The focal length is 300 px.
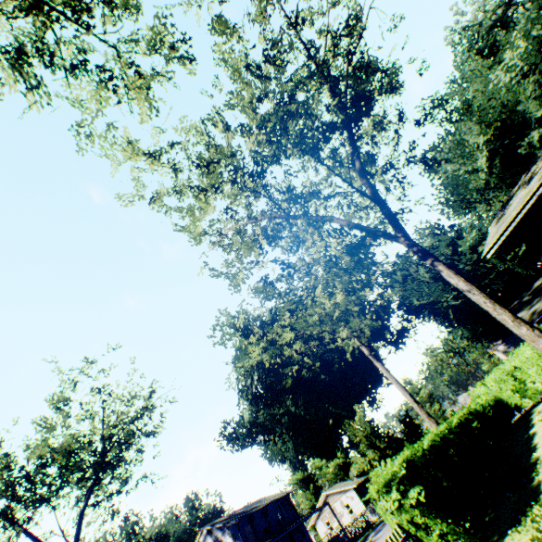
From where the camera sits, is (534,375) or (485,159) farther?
(485,159)

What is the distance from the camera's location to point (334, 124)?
51.3 feet

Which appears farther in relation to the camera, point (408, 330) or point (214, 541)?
point (408, 330)

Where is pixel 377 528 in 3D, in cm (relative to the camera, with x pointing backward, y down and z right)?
(-2665, 2306, 950)

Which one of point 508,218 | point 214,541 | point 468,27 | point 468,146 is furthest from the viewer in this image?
point 214,541

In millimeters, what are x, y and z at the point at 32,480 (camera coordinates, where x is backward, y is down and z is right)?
(-27230, 19626, -22357)

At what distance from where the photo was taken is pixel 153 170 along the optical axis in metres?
14.9

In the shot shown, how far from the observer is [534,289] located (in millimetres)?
26260

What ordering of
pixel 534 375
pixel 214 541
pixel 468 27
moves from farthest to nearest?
pixel 214 541, pixel 468 27, pixel 534 375

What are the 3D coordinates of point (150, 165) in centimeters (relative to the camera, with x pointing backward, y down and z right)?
(-1508, -541, -619)

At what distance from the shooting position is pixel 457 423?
12533 millimetres

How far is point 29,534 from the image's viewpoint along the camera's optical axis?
85.2 ft

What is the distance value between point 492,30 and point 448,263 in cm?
3353

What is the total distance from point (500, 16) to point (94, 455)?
63.2 meters

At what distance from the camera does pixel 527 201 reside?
7882 millimetres

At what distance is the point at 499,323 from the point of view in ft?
177

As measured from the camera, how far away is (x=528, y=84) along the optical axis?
76.3 feet

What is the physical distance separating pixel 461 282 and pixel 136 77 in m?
15.0

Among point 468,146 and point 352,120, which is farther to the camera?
point 468,146

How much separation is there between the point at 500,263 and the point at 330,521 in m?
49.0

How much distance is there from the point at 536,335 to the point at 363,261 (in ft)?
24.3

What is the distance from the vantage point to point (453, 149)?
86.4 feet

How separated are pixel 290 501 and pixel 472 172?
44.8 m
